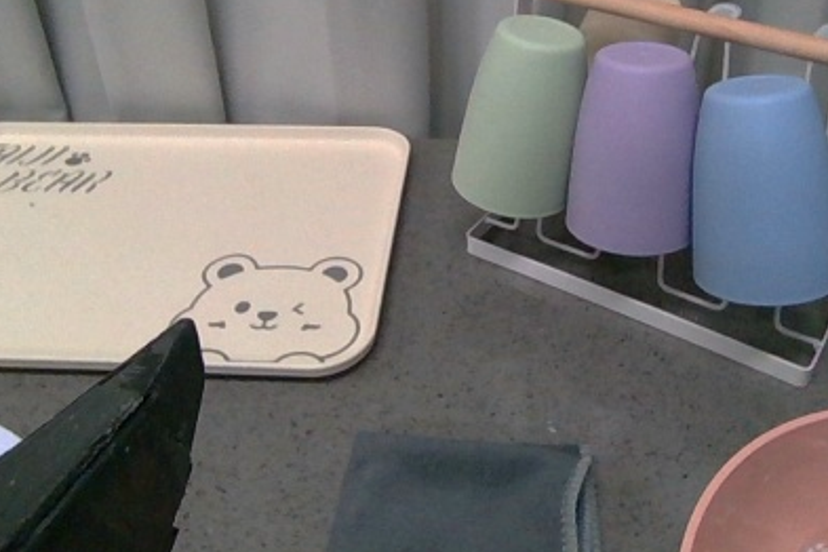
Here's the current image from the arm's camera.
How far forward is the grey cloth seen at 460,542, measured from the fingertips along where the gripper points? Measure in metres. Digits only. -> 0.163
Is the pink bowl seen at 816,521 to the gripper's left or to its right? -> right
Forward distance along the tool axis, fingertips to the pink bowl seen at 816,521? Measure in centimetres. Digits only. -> 14.0
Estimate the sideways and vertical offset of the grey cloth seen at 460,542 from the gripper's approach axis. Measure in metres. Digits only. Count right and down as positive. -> -0.009, 0.271
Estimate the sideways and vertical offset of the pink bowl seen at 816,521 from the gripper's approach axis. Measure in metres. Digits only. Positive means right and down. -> 0.134, 0.225
